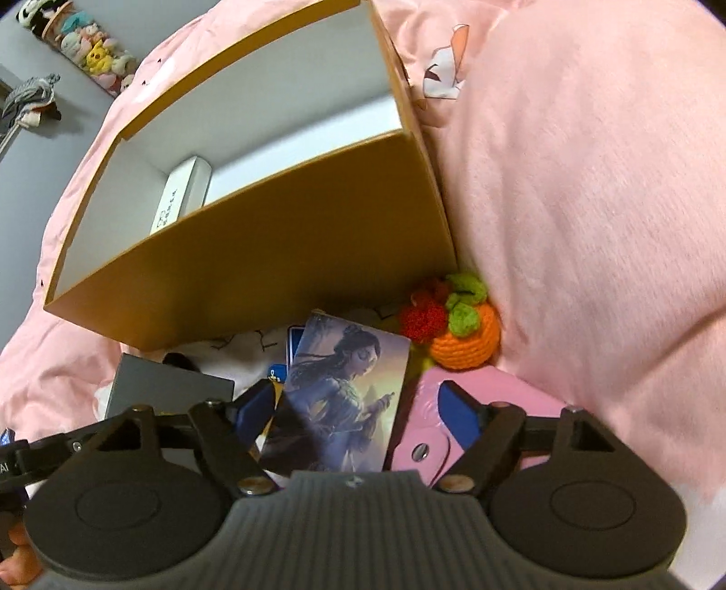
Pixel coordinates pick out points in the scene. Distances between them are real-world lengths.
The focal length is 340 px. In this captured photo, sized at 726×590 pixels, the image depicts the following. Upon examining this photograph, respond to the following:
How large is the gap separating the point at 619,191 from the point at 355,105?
269mm

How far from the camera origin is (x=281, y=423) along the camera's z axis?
13.7cm

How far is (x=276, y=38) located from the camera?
0.21 metres

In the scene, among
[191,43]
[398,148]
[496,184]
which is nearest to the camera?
[398,148]

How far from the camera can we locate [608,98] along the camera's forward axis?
86 millimetres

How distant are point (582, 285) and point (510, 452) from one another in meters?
0.07

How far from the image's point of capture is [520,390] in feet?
0.45

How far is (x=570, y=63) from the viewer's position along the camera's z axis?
100mm

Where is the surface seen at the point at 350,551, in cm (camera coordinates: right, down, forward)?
(-0.1, 3.6, 4.0)

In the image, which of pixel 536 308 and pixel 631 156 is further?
pixel 536 308

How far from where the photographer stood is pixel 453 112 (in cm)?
20.0

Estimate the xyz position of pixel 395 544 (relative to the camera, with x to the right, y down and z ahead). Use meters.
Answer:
(0.006, 0.036, 0.042)

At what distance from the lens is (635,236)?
7.8 centimetres

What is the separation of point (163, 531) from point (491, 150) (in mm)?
183

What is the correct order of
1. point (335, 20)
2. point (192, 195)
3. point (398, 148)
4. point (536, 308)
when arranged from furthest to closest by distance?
point (192, 195) > point (335, 20) > point (536, 308) > point (398, 148)

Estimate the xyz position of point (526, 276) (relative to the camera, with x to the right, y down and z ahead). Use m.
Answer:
(0.069, -0.012, 0.128)

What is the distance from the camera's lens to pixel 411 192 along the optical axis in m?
0.12

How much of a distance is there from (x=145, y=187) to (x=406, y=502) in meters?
0.40

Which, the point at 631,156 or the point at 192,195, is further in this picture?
the point at 192,195

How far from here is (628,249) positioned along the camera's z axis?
80 mm

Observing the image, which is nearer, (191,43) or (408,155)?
(408,155)

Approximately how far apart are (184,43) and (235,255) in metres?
0.61

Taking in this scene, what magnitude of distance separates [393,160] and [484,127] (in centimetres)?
8.4
